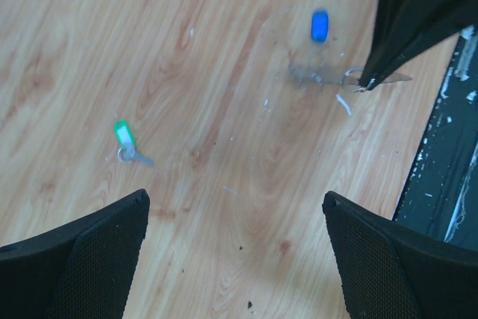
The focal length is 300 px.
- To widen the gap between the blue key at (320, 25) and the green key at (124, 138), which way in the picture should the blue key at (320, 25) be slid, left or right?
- Right.
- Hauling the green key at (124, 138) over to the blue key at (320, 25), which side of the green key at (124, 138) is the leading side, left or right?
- Right.
